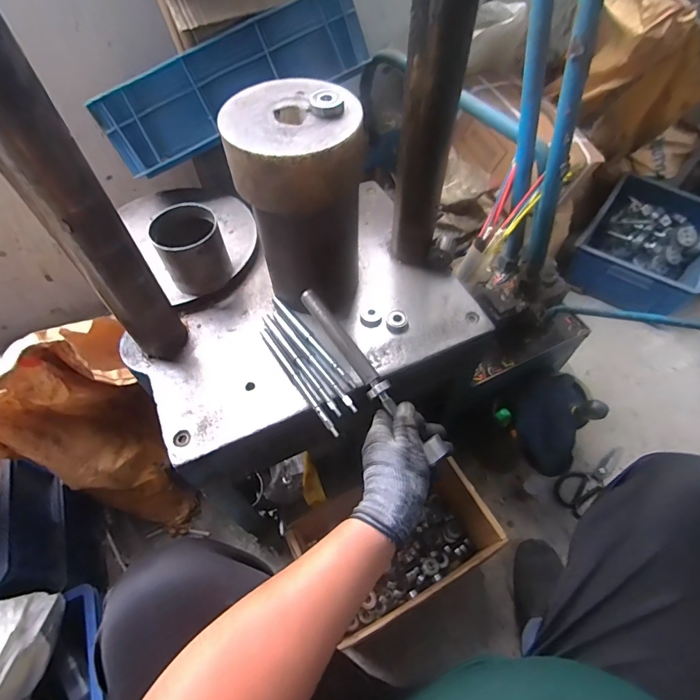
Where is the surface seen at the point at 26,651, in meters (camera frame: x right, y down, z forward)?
(-0.433, 0.404, 0.558)

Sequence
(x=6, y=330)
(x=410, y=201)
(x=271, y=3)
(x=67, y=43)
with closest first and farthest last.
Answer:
1. (x=410, y=201)
2. (x=271, y=3)
3. (x=67, y=43)
4. (x=6, y=330)

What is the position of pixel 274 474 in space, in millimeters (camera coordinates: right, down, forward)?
(-143, 235, 788)

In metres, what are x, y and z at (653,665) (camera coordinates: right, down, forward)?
(0.262, 0.272, 0.359)

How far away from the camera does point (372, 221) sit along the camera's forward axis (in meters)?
0.703

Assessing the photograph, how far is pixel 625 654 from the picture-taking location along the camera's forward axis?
377 millimetres

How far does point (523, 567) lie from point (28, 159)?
0.934 metres

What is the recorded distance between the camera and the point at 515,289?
720mm

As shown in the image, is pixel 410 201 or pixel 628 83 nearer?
pixel 410 201

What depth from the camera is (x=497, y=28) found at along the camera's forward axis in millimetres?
891

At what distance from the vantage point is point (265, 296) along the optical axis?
2.035 feet

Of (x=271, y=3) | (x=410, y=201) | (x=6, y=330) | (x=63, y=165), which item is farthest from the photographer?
(x=6, y=330)

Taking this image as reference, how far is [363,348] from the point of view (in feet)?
1.879

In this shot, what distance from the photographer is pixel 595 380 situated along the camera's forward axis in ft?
3.321

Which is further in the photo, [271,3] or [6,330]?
[6,330]

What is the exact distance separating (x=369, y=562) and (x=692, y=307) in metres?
1.285

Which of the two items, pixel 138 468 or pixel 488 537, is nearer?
pixel 488 537

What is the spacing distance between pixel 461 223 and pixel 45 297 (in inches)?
41.09

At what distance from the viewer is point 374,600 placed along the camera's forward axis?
0.732m

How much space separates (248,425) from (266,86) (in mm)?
390

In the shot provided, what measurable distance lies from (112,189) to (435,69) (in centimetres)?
81.0

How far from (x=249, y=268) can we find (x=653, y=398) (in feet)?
3.183

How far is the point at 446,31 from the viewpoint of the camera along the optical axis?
15.94 inches
